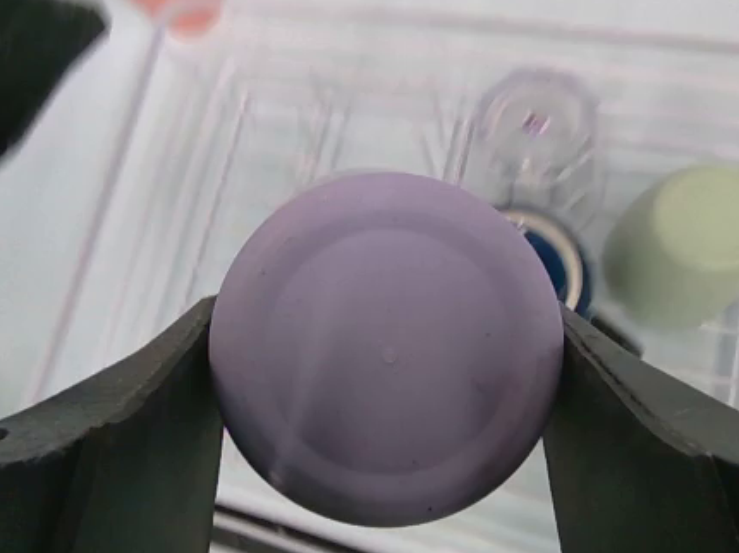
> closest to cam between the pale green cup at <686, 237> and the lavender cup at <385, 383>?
lavender cup
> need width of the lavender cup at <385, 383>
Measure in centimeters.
6.1
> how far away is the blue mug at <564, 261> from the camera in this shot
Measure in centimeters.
33.3
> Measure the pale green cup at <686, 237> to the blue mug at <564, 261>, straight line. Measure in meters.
0.057
